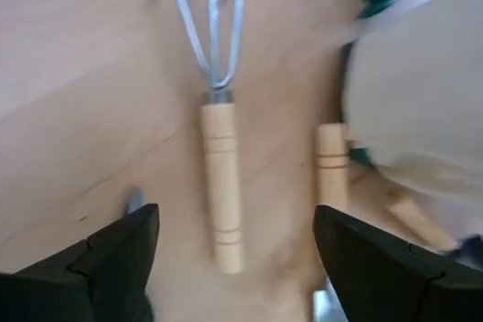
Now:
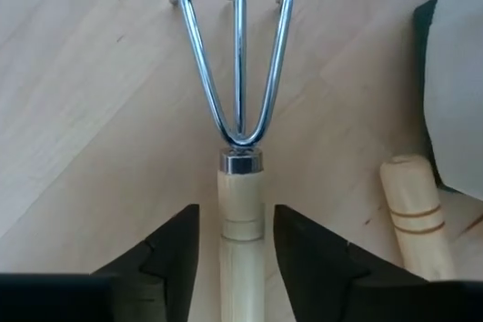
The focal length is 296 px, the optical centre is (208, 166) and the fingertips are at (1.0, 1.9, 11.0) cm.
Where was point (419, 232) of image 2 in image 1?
[333, 167]
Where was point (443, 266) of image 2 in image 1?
[342, 190]
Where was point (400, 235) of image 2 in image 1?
[320, 170]
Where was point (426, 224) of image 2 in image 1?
[337, 162]
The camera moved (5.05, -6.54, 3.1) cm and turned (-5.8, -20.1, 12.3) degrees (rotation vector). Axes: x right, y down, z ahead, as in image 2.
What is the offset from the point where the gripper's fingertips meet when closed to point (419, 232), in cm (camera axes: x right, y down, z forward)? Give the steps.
Match in image 1: (333, 167)
Lens distortion: small
Corrected for the turn = (333, 167) rotated by (5.8, 20.1, -12.3) degrees = (478, 86)
Disparity in y = 86 - 232 = -146 px
Pixels from centre = 86 - 166 = -80 px
Depth = (focal length * move down - pixels from centre * move ahead) / disparity = (296 * (-6.54) - (-80) * 3.1) / (-146) = (-1935.84 - (-248)) / (-146) = -1687.84 / (-146) = 11.6 cm
Right of the camera = (x - centre x) * depth / focal length = (419 - 208) * 11.6 / 296 = 8.3 cm
Down from the camera = (y - centre y) * depth / focal length = (232 - 166) * 11.6 / 296 = 2.6 cm
Offset = (right, down, depth) - fingertips = (8.3, 2.6, 11.6) - (1.0, 1.9, 11.0) = (7.3, 0.7, 0.6) cm
Would the fingertips close on that exact spot? no
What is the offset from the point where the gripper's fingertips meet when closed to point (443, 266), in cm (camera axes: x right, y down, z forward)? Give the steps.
Match in image 1: (342, 190)
Lens distortion: small
Corrected for the turn = (342, 190) rotated by (5.8, 20.1, -12.3) degrees = (497, 112)
Disparity in y = 112 - 266 = -154 px
Pixels from centre = 112 - 166 = -54 px
Depth = (focal length * move down - pixels from centre * move ahead) / disparity = (296 * (-6.54) - (-54) * 3.1) / (-154) = (-1935.84 - (-167.4)) / (-154) = -1768.44 / (-154) = 11.5 cm
Right of the camera ≈ 9.3 cm
Down from the camera ≈ 3.9 cm
Offset = (right, down, depth) - fingertips = (9.3, 3.9, 11.5) - (1.0, 1.9, 11.0) = (8.3, 2.0, 0.5) cm
Would the fingertips close on that exact spot? no
